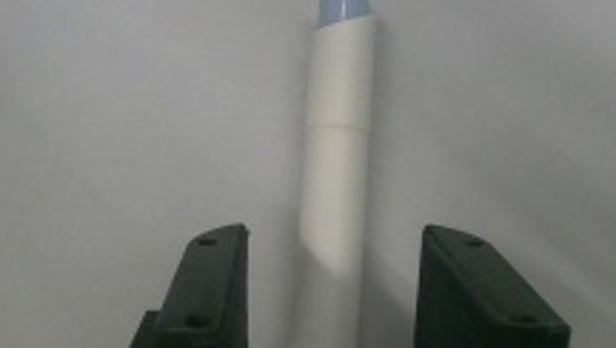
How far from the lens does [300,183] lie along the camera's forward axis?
0.400 ft

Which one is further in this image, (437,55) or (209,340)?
(437,55)

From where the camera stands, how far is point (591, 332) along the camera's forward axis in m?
0.11

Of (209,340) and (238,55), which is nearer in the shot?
(209,340)

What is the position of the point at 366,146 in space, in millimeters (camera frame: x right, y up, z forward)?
(11, 5, 122)

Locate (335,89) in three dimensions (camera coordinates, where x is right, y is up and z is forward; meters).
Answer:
(0.005, 0.016, 0.121)

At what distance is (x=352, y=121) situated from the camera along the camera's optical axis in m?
0.12

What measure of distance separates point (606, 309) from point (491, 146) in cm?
3.7

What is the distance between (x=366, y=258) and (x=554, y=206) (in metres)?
0.04

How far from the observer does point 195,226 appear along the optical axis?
12.7 cm

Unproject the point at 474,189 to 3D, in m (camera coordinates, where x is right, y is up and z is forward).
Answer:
(0.032, -0.003, 0.123)

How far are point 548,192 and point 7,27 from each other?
12.4cm

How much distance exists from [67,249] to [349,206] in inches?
2.40

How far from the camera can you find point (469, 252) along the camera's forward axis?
88mm

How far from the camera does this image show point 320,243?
0.376 ft

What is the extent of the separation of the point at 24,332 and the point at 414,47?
3.98 inches

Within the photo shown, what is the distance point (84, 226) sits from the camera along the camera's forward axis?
12.9cm

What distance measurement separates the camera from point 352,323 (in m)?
0.11

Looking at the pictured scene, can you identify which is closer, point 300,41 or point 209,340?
point 209,340

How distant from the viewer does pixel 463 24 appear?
13.2 cm

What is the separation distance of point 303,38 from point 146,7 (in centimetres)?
3.7
